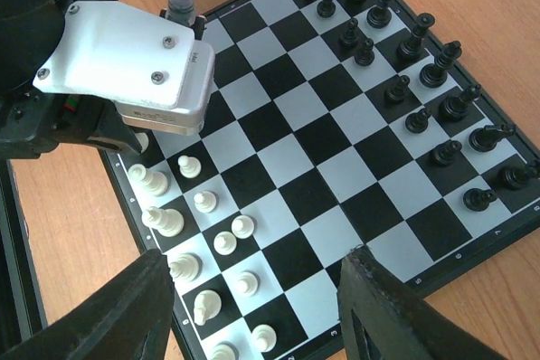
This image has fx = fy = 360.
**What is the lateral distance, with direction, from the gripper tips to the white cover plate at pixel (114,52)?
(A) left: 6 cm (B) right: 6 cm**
A

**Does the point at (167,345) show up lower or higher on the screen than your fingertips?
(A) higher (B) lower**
B

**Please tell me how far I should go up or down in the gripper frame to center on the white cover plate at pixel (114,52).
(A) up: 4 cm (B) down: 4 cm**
A

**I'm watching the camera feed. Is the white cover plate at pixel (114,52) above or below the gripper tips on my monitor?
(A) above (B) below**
A

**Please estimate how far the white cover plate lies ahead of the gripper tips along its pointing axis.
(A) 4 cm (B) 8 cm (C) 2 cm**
B

